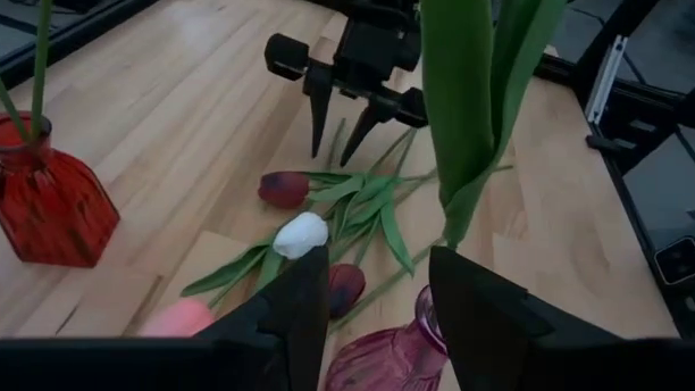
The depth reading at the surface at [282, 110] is 45.7 cm.
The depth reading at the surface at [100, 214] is 27.8 cm.
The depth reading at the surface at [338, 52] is 35.0 cm.
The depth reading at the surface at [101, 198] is 27.6 cm.
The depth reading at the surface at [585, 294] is 37.1 cm.
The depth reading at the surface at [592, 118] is 62.7 cm.
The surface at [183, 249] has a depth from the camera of 30.7 cm.
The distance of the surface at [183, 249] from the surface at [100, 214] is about 6.6 cm.
